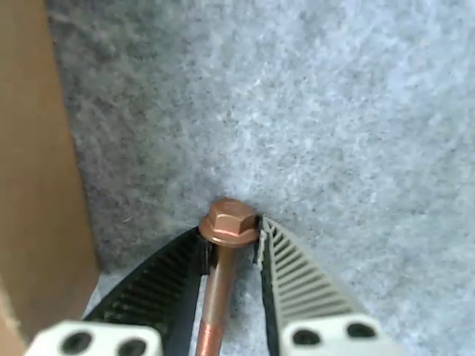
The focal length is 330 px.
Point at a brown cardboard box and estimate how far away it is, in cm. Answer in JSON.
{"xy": [48, 266], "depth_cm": 9.4}
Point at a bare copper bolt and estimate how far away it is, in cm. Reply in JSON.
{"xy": [228, 225], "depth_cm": 11.1}
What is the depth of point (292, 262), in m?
0.102
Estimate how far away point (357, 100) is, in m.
0.105
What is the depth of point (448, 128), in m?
0.111
